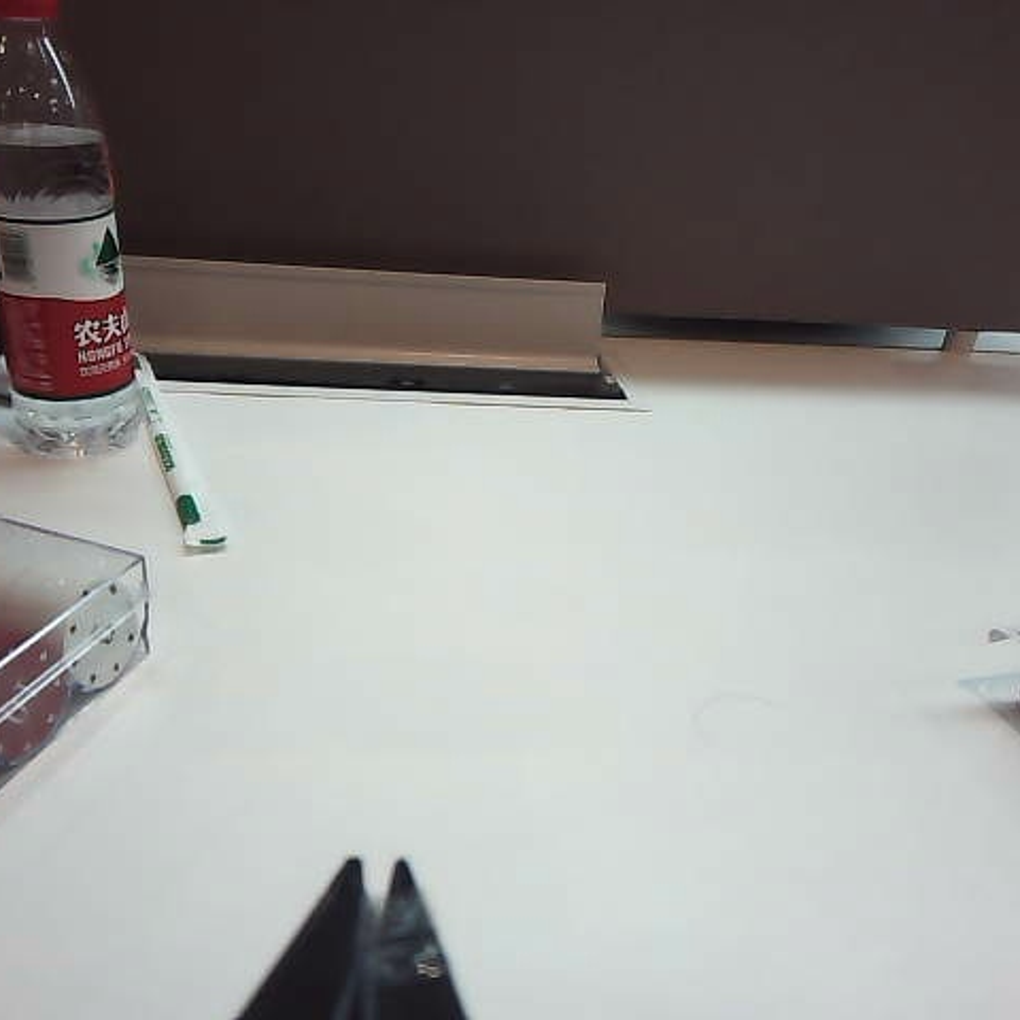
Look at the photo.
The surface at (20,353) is 2 in above the tabletop.
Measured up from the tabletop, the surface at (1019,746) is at 0 in.
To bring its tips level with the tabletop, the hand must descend 6 in.
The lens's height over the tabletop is 9 in.
